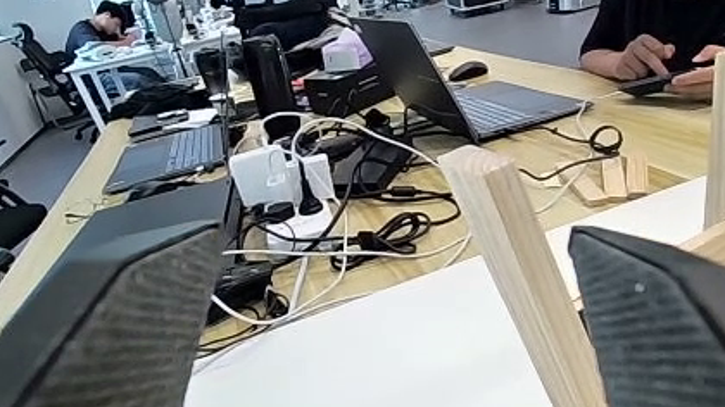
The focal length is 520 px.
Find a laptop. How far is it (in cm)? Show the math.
Location: (180, 154)
Opposite edges: (115, 171), (223, 143)
Apparent span = √((223 - 115)² + (171 - 143)²) = 112 px
Actual span ≈ 23.0 cm
Depth = focal length · actual span / apparent span = 520 · 23.0 / 112 = 106.8 cm
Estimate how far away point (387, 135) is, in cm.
93.8
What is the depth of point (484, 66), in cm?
135.4
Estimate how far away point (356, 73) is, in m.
1.247
